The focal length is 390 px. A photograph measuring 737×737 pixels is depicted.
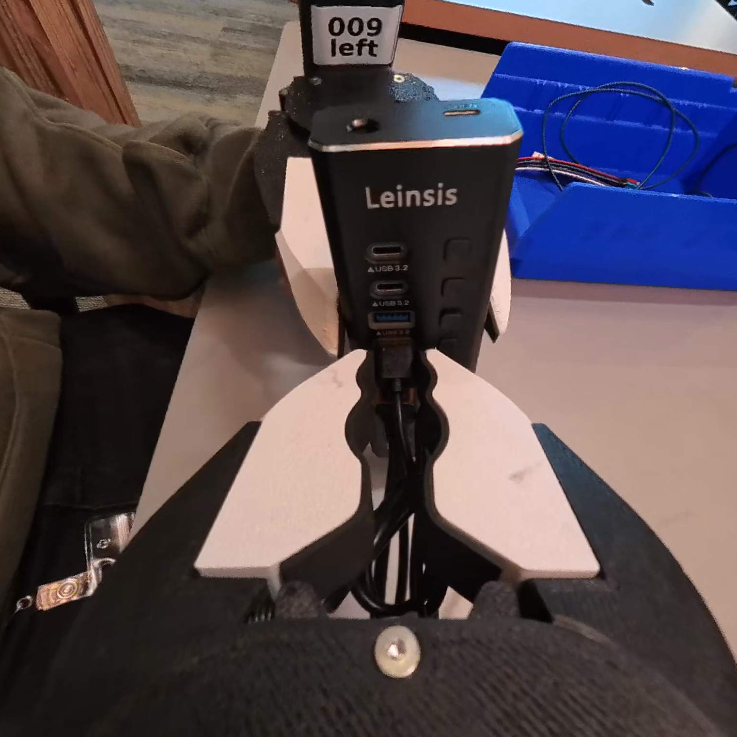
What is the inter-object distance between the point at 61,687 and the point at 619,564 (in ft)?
0.267

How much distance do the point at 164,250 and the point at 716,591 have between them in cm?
43.1

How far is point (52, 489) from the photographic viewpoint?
25.7 cm

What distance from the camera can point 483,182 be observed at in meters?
0.094

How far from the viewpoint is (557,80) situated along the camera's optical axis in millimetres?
388

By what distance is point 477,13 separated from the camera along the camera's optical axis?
22.06 inches

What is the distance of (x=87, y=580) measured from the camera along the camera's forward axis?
0.234 m

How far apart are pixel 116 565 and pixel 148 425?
0.844 ft

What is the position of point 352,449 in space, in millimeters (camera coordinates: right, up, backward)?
(-3, -19, -92)

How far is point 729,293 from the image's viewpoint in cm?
36.7

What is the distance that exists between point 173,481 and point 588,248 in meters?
0.351

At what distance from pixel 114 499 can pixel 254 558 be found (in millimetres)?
251

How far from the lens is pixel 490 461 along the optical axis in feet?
0.267

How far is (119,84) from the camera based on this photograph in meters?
0.759

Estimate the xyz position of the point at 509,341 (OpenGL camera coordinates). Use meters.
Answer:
(0.118, 0.022, -0.315)

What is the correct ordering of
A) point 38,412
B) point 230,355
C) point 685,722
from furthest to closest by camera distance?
point 230,355 → point 38,412 → point 685,722

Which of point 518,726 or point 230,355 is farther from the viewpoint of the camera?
point 230,355

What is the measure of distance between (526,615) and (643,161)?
56.4 centimetres

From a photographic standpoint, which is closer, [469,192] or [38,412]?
[469,192]

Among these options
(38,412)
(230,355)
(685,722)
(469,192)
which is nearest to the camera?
(685,722)

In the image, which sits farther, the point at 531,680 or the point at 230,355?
the point at 230,355

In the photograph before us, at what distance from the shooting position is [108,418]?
11.48 inches

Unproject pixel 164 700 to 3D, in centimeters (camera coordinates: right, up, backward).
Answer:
(-2.3, -3.9, -4.6)
